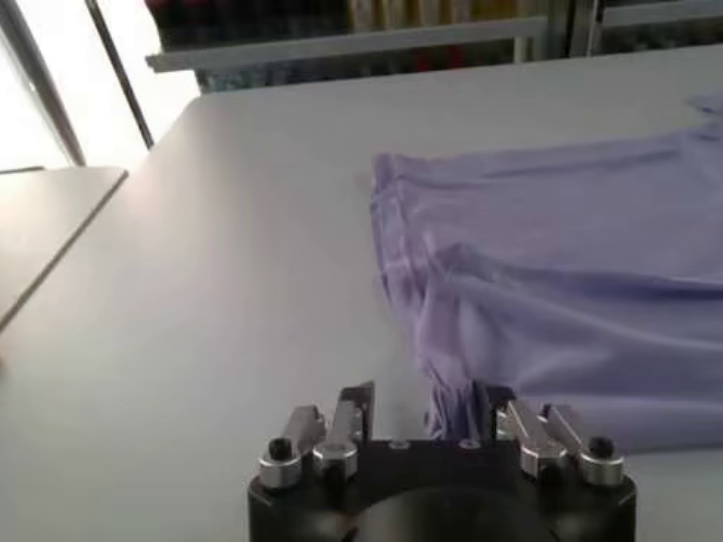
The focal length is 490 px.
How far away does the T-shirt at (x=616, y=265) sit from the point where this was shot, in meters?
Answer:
0.295
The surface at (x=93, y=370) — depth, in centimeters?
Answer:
29.6
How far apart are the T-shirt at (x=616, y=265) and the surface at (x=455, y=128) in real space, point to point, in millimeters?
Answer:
249
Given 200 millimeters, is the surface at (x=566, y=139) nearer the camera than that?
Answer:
No.
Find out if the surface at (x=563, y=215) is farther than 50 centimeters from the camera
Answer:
No.
